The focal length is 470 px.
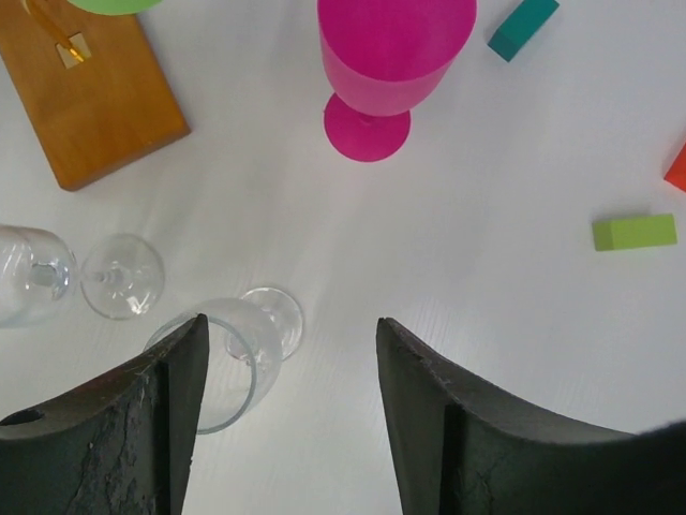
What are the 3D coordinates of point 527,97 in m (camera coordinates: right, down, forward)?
(0.159, -0.139, 0.416)

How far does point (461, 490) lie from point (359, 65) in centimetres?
21.6

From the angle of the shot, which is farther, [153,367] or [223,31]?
[223,31]

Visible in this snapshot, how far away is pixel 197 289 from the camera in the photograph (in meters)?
0.393

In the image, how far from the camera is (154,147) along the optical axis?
1.284ft

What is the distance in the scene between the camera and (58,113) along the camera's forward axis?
377 mm

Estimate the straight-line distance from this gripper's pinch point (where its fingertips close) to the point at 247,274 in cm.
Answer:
25.7

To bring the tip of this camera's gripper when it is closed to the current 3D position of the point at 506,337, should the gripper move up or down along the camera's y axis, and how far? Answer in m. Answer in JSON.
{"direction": "down", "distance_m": 0.046}

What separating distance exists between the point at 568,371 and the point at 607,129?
210 millimetres

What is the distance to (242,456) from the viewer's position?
387mm

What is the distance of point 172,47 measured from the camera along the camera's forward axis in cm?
40.5

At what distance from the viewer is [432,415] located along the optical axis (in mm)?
88

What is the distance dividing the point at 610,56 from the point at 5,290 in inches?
19.28

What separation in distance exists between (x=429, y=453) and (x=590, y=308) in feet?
1.216

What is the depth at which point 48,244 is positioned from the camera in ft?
0.832

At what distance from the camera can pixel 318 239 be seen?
40.0 cm

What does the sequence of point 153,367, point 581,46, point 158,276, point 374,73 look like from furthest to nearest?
point 581,46, point 158,276, point 374,73, point 153,367

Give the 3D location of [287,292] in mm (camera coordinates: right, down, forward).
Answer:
(-48, 30, 396)

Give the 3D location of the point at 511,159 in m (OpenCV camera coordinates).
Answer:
(0.144, -0.084, 0.412)

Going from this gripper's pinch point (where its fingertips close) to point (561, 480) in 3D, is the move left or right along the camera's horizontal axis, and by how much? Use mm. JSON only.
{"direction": "right", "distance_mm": 40}

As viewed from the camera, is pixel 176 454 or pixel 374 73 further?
pixel 374 73

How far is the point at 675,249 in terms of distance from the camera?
41.4 cm

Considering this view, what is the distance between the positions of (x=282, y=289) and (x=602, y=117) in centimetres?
31.4

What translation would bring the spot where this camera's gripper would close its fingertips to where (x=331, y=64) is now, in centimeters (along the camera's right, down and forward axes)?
(1.0, -12.7, 10.8)

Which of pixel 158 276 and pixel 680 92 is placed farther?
pixel 680 92

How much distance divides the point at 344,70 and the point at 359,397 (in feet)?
0.863

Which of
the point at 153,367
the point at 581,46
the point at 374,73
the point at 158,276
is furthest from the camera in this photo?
the point at 581,46
